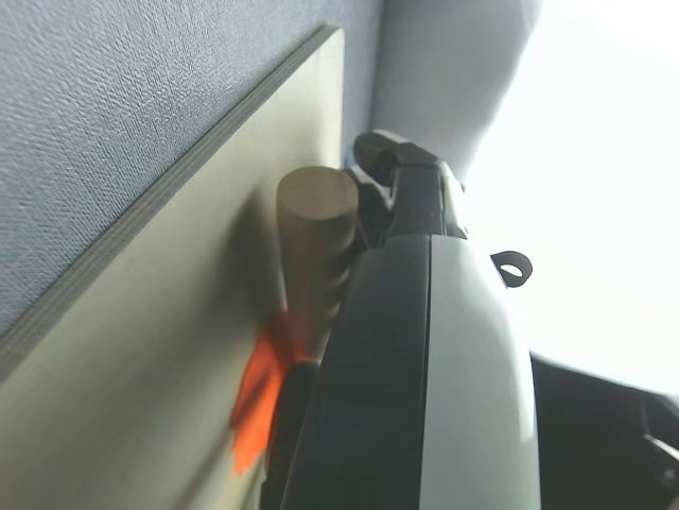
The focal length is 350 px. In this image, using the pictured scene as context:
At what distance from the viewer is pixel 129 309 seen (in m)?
0.077

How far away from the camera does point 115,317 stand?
0.074m

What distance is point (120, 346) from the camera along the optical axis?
3.06 inches

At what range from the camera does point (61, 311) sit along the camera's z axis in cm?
6.2

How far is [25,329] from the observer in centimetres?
5.9

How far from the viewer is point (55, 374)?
6.4 cm

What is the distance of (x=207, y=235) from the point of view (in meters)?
0.097

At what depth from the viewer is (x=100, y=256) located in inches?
2.67
